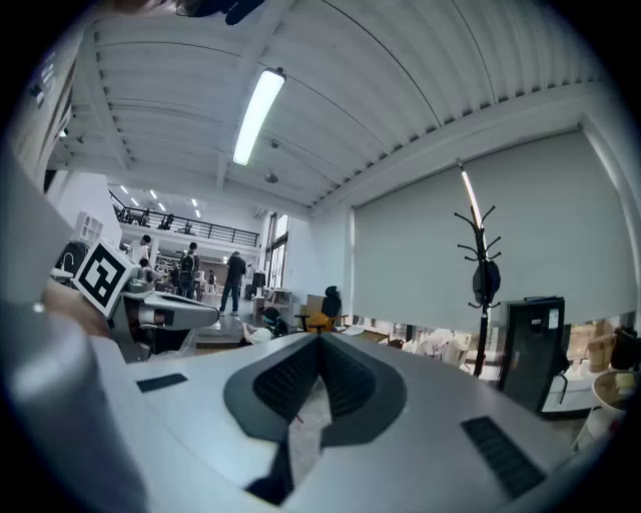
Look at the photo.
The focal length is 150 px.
### Pixel (223,151) is how far from the camera? Tell me briefly.
Estimated at 160 cm.

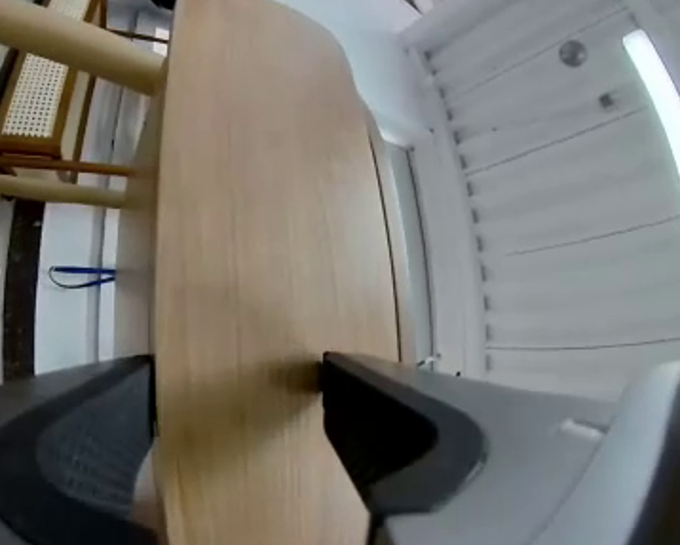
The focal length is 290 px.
### Pixel (61,213) is how far from the camera? Tell me briefly.
Estimated at 60 cm.

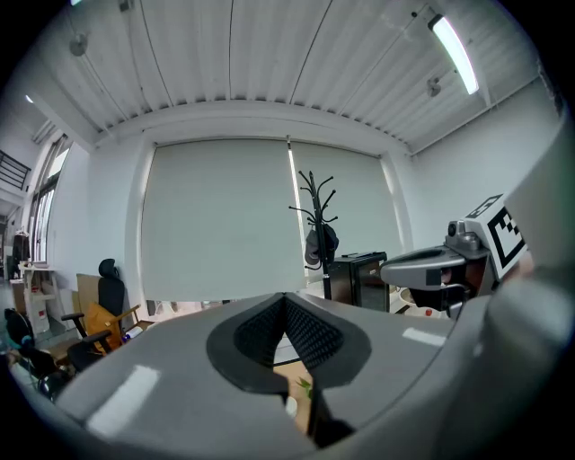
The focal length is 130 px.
### Pixel (204,306) is how far from the camera? Tell me briefly.
Estimated at 145 cm.

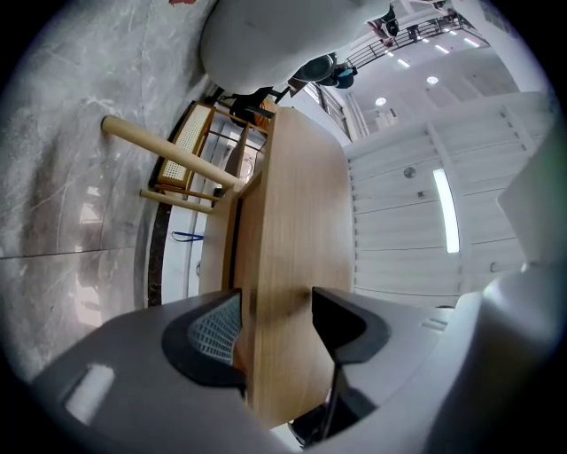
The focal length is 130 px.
### Pixel (337,118) is how far from the camera? Tell me briefly.
Estimated at 442 cm.

